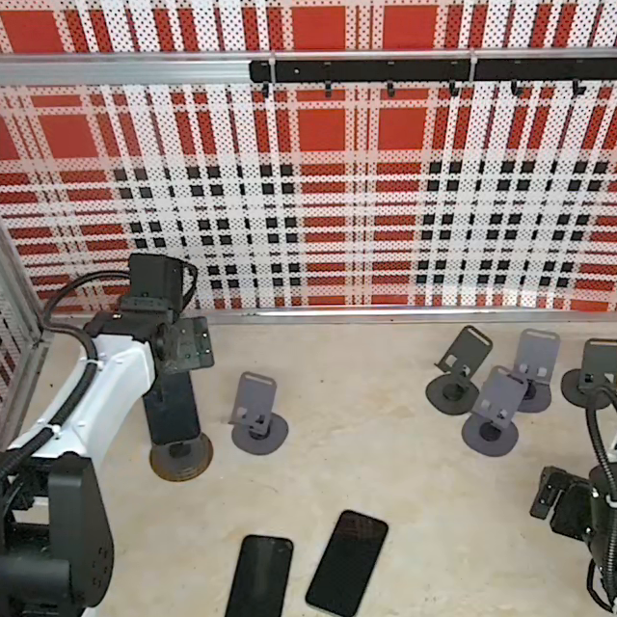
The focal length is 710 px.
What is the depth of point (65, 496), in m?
0.525
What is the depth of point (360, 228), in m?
1.157
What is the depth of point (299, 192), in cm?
109.5
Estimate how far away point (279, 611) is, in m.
0.895
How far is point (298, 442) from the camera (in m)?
1.071
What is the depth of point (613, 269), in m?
1.218
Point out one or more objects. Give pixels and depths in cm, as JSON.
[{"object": "black hook rail", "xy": [513, 72], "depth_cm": 89.9}]
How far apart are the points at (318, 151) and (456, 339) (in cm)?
34.7
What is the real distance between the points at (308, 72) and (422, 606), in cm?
69.7
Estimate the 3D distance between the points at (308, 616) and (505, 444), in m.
0.393
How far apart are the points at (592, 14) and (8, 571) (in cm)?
89.7
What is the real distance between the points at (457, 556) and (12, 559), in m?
0.587
